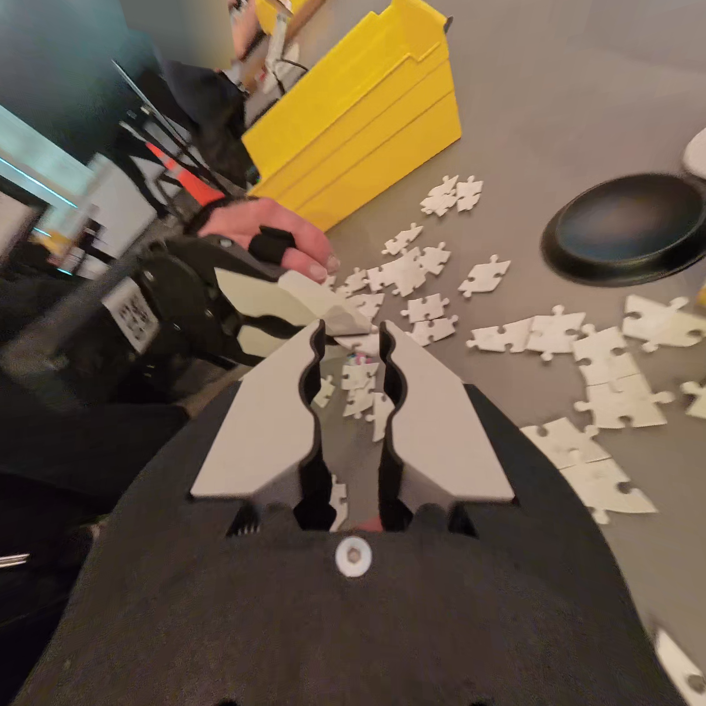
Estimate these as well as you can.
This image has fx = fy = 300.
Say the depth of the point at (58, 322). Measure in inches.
5.9
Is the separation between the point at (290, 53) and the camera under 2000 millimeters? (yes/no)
Yes.
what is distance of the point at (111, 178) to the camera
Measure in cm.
328.8
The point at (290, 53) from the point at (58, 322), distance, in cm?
142.8
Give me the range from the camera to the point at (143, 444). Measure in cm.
30.8
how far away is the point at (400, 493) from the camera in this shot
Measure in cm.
7.5
